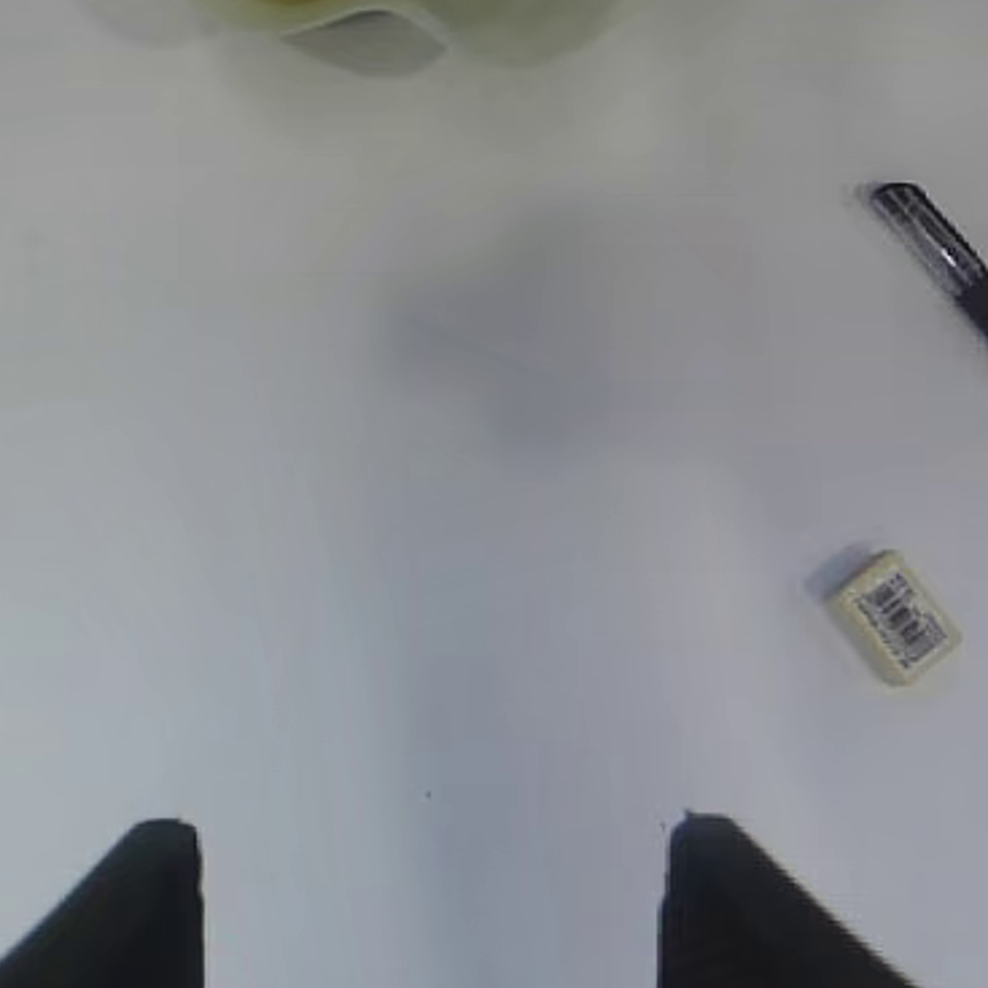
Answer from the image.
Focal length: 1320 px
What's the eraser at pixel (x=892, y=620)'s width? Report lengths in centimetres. 3.4 centimetres
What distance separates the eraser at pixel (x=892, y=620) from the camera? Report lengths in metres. 0.363 metres
